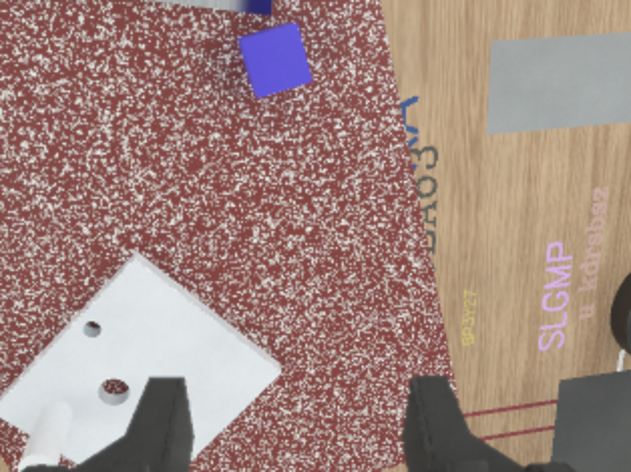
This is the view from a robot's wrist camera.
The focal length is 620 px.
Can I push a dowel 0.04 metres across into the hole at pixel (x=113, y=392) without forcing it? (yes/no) No
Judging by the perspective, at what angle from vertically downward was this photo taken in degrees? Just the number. 22
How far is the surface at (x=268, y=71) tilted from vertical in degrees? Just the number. 90
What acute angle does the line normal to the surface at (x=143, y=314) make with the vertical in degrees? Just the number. 0
